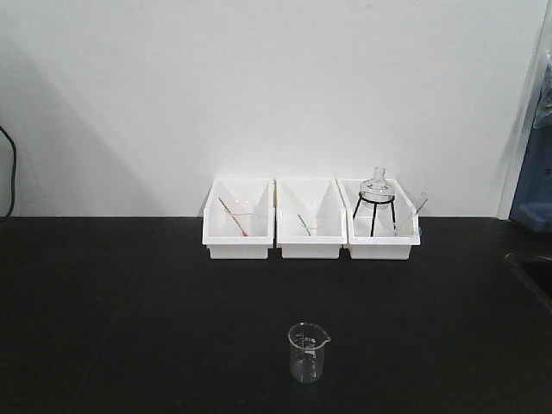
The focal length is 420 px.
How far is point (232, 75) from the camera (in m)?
0.998
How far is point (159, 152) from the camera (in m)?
1.073
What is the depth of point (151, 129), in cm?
105.4
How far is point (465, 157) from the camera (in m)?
1.100
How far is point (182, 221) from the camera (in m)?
1.138
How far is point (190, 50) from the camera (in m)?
0.982
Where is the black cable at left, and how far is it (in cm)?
(2, 128), 103.2 cm
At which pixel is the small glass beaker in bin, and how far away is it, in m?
(242, 208), 1.115 m
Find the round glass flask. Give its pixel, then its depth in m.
(378, 193), 0.967 m
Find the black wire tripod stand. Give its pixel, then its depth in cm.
(392, 201), 105.0 cm
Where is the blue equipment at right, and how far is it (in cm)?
(531, 207), 108.8 cm
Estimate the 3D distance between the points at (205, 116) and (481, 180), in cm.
73.2
